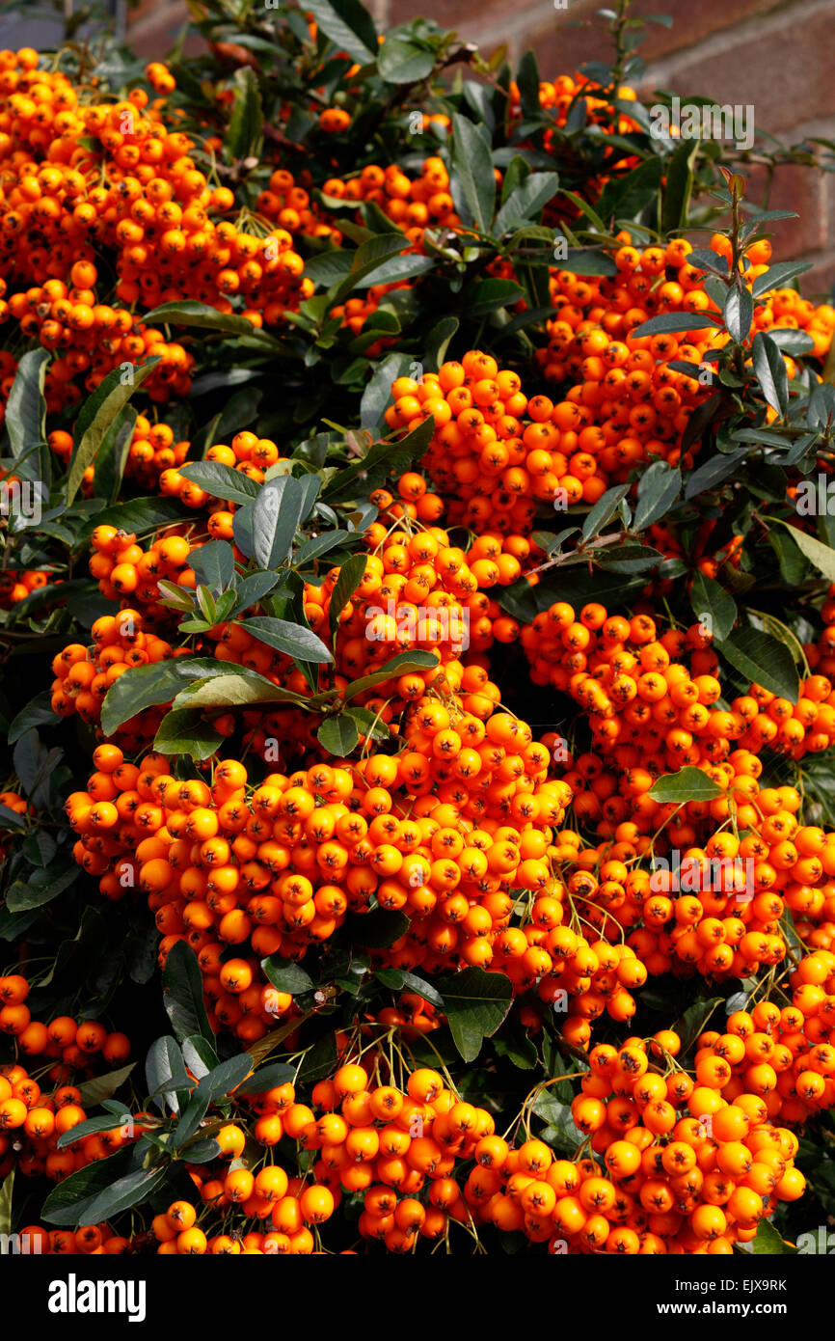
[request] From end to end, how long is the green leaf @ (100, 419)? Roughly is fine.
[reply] 44 mm
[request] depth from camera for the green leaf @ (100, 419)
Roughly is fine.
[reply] 423 mm
